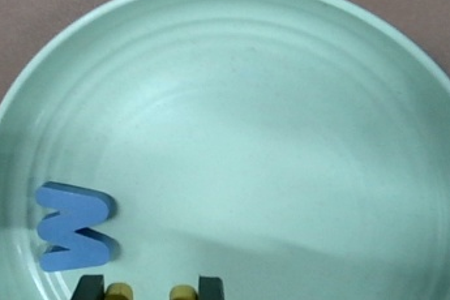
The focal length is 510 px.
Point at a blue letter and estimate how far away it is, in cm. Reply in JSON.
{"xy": [73, 228], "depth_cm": 21.3}
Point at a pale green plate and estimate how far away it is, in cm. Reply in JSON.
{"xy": [282, 111], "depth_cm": 19.8}
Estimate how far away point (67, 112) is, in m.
0.20
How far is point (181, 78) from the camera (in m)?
0.20
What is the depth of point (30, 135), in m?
0.20
